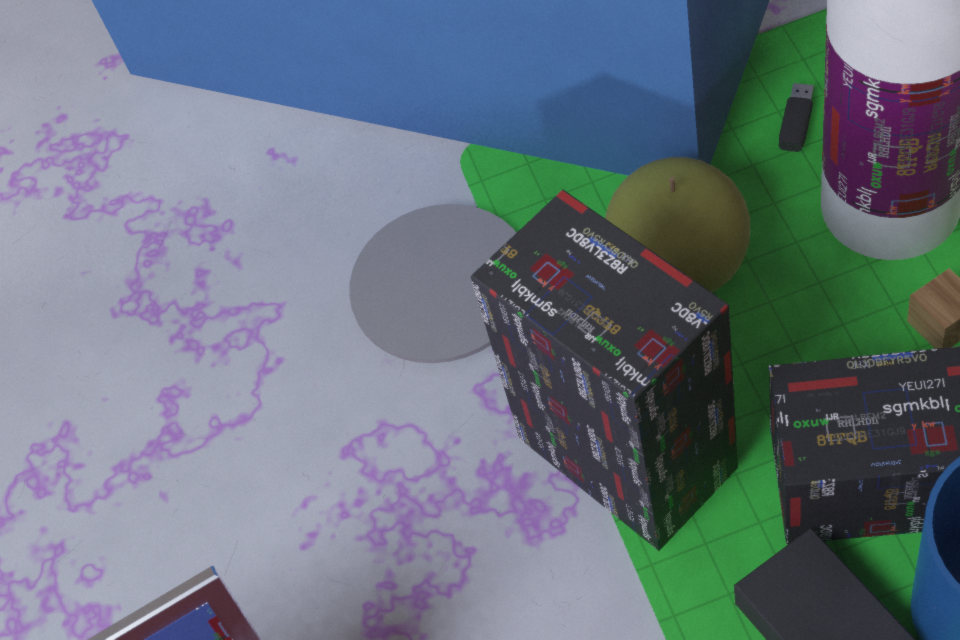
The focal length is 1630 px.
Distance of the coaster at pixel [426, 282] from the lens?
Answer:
Roughly 0.923m
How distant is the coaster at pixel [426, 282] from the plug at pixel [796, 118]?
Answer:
Roughly 0.232m
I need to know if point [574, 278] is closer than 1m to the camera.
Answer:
Yes
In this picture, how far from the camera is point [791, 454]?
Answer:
Roughly 0.761m
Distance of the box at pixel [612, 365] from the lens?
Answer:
Roughly 0.695m
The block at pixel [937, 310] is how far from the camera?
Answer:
Roughly 0.837m
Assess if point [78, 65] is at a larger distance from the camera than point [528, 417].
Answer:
Yes
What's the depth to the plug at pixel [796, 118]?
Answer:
Roughly 0.935m
